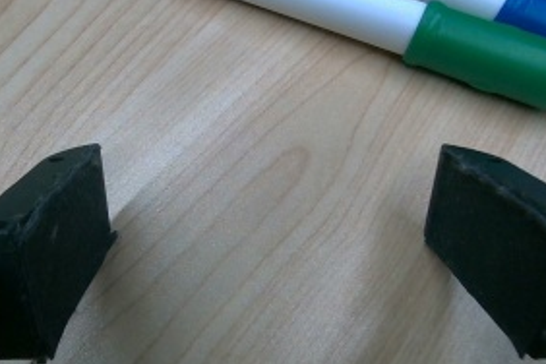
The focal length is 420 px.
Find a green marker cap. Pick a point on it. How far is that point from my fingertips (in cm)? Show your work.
Where the fingertips would meet: at (275, 189), depth ≈ 11.2 cm
Green marker cap: at (515, 64), depth ≈ 10.7 cm
Ahead = object depth - fingertip depth = 10.7 - 11.2 = -0.5 cm
Right of the fingertips ≈ 6.1 cm
Down from the fingertips ≈ -3.2 cm
Straight-line distance = √(ahead² + right² + down²) = √((-0.5)² + 6.1² + (-3.2)²) = 6.9 cm
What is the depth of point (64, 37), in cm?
12.7
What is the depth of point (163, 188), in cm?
10.7
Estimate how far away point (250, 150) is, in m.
0.112
